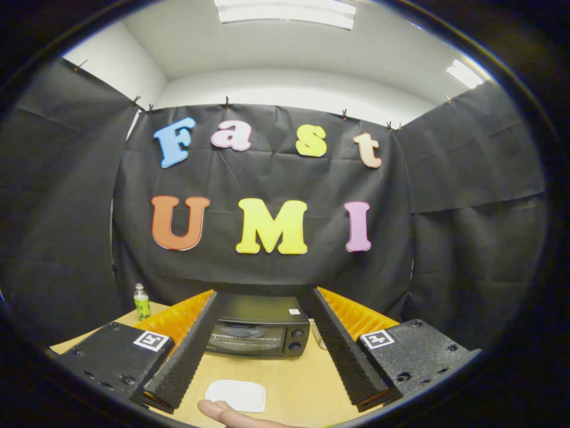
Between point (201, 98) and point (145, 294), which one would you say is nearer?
point (145, 294)

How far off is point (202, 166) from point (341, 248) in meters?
0.866

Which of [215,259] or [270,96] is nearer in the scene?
[215,259]

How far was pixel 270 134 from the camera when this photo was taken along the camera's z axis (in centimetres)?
103.8

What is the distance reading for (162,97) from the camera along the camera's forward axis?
1.087 meters

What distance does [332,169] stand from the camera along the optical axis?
41.05 inches

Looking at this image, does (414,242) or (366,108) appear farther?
(366,108)

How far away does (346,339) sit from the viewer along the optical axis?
75 mm

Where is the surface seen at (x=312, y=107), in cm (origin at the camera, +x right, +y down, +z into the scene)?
(21.0, -85.7, 116.9)

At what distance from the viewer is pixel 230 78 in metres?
1.183

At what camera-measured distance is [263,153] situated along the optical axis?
1006mm

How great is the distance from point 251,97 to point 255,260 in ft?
4.027

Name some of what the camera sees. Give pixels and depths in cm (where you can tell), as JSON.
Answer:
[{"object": "black toaster oven", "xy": [257, 332], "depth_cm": 42.4}, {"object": "wooden table", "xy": [297, 380]}, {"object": "small green bottle", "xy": [142, 302], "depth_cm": 49.5}]

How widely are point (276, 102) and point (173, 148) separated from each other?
0.769m

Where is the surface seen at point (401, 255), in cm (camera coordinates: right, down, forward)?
(69.8, 27.1, 97.9)

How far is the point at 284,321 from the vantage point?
0.438 m

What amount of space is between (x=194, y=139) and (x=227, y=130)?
0.203m

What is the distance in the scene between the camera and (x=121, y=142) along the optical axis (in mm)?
784
